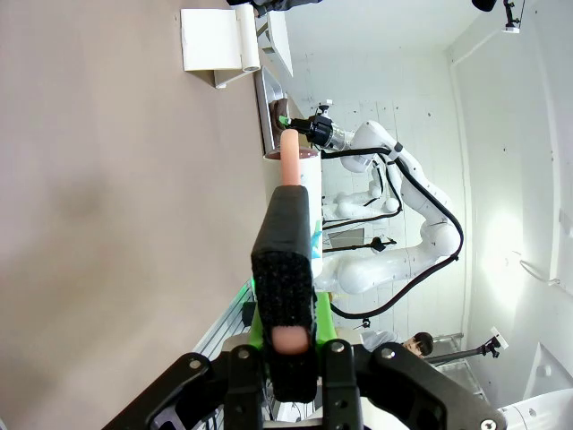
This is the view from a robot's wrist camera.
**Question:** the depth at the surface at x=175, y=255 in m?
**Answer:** 0.35

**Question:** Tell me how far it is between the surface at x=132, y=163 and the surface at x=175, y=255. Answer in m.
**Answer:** 0.12

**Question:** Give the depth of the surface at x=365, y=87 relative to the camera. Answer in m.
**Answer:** 3.67

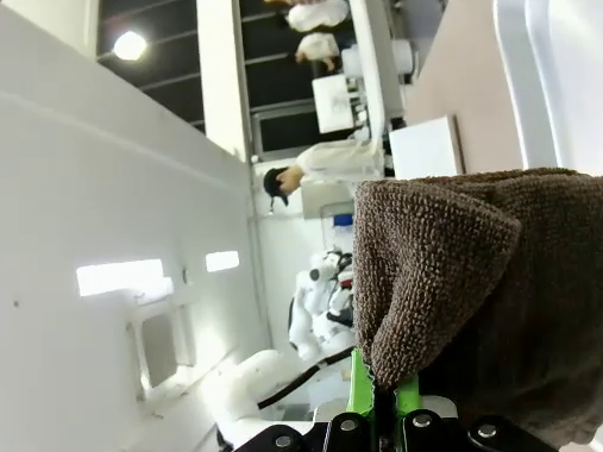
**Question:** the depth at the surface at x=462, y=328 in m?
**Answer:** 0.11

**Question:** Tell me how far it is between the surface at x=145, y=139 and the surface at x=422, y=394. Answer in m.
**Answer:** 3.50

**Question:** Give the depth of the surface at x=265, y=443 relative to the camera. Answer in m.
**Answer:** 0.09

